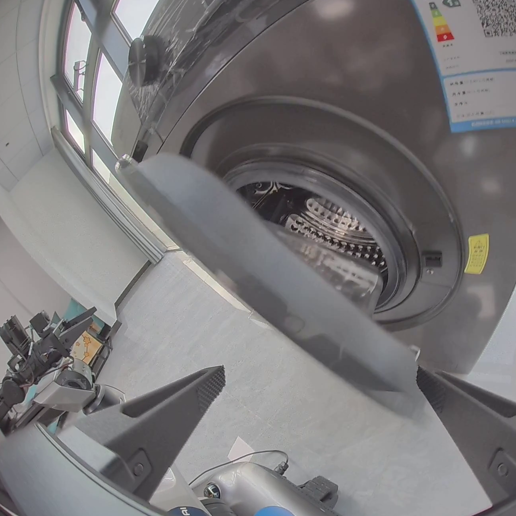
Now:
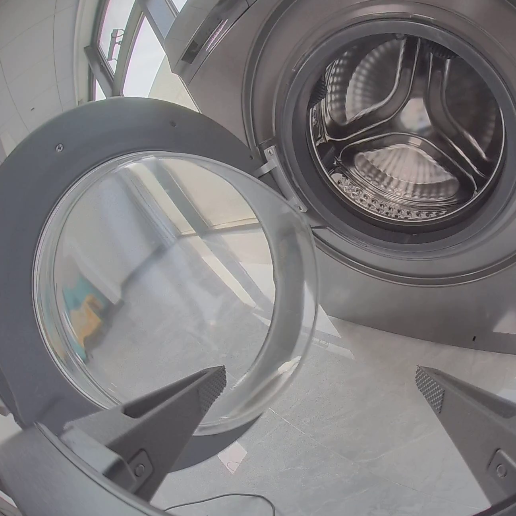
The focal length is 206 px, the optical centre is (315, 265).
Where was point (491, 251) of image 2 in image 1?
[395, 316]
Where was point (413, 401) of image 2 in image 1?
[364, 408]
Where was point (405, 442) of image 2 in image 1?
[358, 441]
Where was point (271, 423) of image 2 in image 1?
[259, 428]
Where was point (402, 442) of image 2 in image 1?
[356, 441]
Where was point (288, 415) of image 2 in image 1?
[272, 421]
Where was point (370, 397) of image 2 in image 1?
[331, 405]
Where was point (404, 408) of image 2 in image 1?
[357, 414]
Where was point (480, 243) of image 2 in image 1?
[384, 311]
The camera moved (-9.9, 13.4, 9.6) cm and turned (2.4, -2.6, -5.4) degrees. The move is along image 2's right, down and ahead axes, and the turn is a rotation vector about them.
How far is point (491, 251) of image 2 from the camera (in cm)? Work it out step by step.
Match in image 1: (395, 316)
Lens distortion: too large to triangulate
Depth ~ 23.1 cm
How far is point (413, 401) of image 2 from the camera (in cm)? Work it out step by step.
Match in image 1: (364, 408)
Lens distortion: too large to triangulate
Depth ~ 38.6 cm
